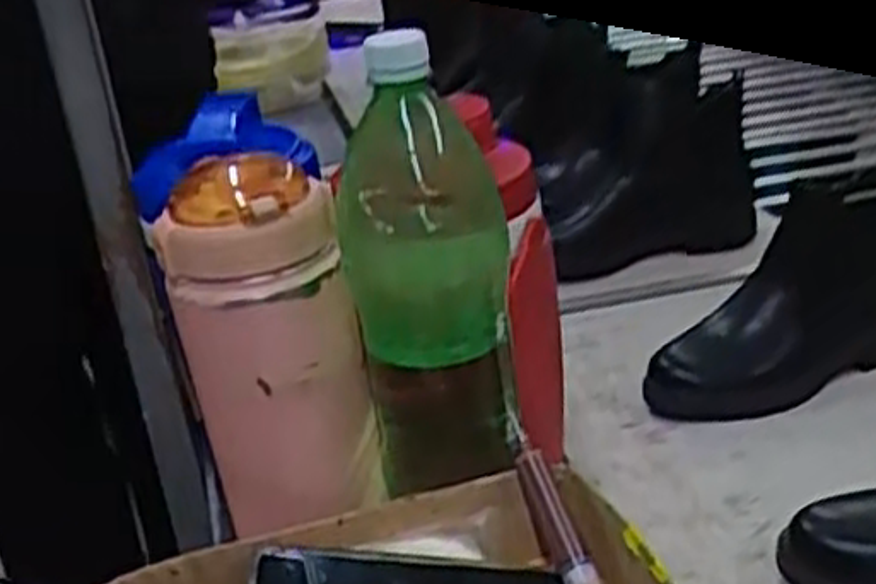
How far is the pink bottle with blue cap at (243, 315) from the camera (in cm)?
65.0
